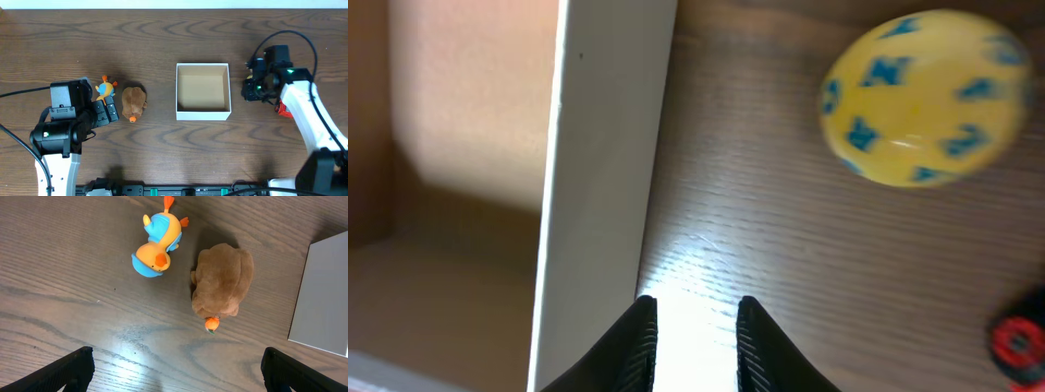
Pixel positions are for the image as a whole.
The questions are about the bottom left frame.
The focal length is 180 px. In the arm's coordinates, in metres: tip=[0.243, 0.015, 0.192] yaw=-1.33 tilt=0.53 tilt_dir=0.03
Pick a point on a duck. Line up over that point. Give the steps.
Duck: pixel (156, 245)
Spot straight below the gripper: (160, 322)
Offset right in the image ≈ -0.009 m
Offset up in the image ≈ 0.114 m
Image right, in the arm's axes = (cos(yaw), sin(yaw)) = (cos(-1.33), sin(-1.33)) = (0.238, -0.971)
Image up, in the arm's axes = (-sin(yaw), cos(yaw)) = (0.971, 0.238)
Move = offset right * image right + offset up * image up = -0.009 * (0.238, -0.971) + 0.114 * (0.971, 0.238) = (0.109, 0.036) m
New position = tip + move = (0.243, 0.015) + (0.109, 0.036) = (0.352, 0.051) m
Length of the move = sqrt(0.109^2 + 0.036^2) = 0.115 m
Lined up already (within 0.02 m)? 0.115 >= 0.02, so no
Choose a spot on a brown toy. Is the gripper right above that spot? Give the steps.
Brown toy: pixel (223, 280)
Spot straight below the gripper: (160, 322)
Offset right in the image ≈ 0.075 m
Offset up in the image ≈ 0.060 m
Image right, in the arm's axes = (cos(yaw), sin(yaw)) = (cos(-1.33), sin(-1.33)) = (0.238, -0.971)
Image up, in the arm's axes = (-sin(yaw), cos(yaw)) = (0.971, 0.238)
Move = offset right * image right + offset up * image up = 0.075 * (0.238, -0.971) + 0.060 * (0.971, 0.238) = (0.076, -0.059) m
New position = tip + move = (0.243, 0.015) + (0.076, -0.059) = (0.319, -0.044) m
Length of the move = sqrt(0.076^2 + (-0.059)^2) = 0.096 m
Lined up (within 0.02 m)? 0.096 >= 0.02, so no
